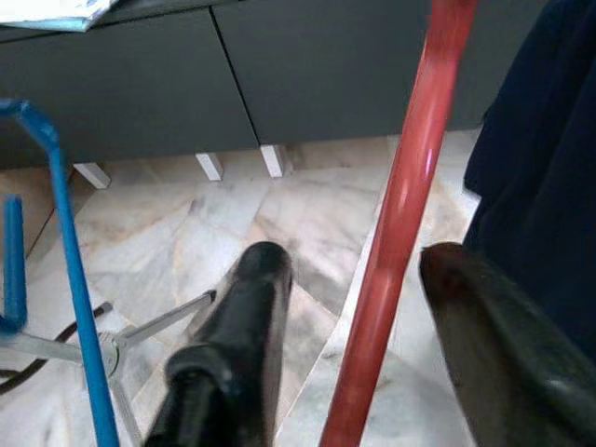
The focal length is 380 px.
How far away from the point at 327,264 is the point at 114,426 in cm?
75.6

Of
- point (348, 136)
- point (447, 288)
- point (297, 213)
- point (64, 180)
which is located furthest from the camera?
point (297, 213)

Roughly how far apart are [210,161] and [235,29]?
493 mm

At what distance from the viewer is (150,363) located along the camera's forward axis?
2.842ft

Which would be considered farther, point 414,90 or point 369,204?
point 369,204

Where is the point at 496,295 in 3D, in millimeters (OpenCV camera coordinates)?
(37, 14, 71)

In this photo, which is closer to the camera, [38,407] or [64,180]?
[64,180]

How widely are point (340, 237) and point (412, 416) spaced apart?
42.3 centimetres

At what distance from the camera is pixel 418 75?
0.342 feet

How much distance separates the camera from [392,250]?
0.322 ft

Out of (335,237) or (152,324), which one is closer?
(152,324)

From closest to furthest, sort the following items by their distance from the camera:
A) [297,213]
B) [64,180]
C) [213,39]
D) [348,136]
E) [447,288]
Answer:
[447,288] < [64,180] < [213,39] < [348,136] < [297,213]

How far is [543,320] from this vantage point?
2.54 inches

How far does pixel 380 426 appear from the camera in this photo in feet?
2.343

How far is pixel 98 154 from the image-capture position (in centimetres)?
93.4

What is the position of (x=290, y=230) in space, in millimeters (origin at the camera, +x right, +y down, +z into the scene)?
(-22, 30, 1002)

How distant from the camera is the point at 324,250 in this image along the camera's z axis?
95.0 centimetres

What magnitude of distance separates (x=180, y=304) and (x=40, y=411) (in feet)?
1.226

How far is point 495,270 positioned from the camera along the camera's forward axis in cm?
8.3

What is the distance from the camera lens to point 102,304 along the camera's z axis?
957 millimetres

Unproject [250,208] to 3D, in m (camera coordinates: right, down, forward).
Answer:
(-0.136, -0.031, 1.071)

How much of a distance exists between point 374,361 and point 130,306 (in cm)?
99.3

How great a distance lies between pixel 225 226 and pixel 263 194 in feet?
0.465
